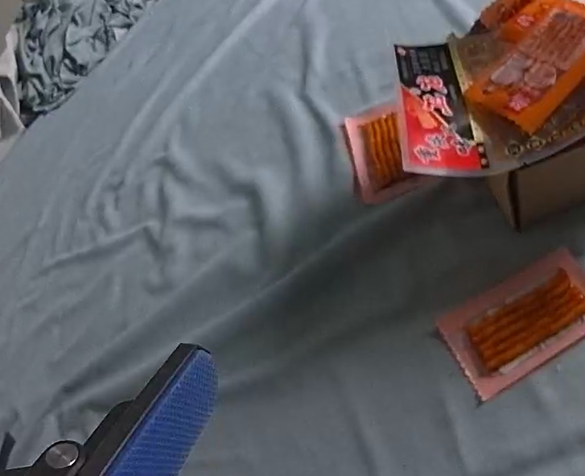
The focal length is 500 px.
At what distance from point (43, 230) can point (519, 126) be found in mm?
624

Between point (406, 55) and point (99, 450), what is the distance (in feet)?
1.14

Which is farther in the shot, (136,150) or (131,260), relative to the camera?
(136,150)

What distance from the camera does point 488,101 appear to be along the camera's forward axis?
0.30 metres

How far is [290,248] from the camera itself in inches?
16.95

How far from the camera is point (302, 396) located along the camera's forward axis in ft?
1.16

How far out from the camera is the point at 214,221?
0.49 m

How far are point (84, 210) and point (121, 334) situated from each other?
0.23 metres

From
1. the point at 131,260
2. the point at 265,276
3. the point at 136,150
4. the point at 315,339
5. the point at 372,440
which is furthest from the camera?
the point at 136,150

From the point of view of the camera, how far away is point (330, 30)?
1.962ft

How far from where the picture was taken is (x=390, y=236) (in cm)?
39.1

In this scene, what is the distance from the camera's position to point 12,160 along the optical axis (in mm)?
848

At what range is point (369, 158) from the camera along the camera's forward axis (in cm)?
44.5

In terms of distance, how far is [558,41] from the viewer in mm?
280

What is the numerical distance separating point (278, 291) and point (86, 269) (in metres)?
0.28

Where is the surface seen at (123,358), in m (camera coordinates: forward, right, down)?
(0.450, -0.167, 0.115)

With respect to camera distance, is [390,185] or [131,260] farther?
[131,260]

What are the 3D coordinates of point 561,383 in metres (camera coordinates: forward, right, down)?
(0.276, 0.167, 0.098)

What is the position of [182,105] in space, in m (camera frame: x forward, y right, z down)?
(0.642, -0.154, -0.171)

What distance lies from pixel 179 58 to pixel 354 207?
0.47 meters

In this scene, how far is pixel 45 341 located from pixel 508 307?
49.4 centimetres

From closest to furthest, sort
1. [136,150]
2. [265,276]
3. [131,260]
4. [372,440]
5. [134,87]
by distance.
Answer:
[372,440] → [265,276] → [131,260] → [136,150] → [134,87]

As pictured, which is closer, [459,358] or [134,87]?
[459,358]
